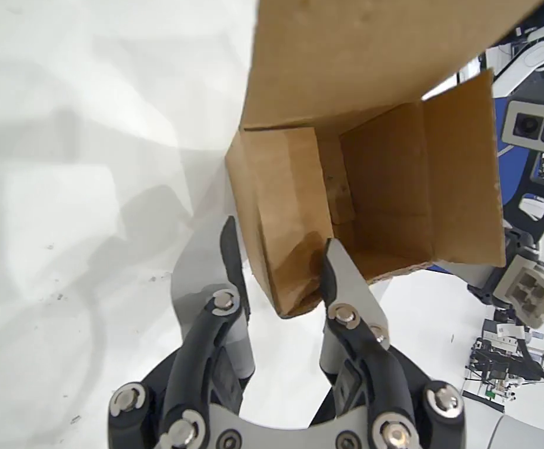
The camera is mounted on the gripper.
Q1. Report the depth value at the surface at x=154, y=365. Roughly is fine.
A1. roughly 16 cm

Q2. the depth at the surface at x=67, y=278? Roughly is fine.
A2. roughly 13 cm

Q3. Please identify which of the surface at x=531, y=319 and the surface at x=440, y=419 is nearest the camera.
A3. the surface at x=440, y=419

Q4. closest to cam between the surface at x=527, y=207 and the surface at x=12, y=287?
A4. the surface at x=12, y=287

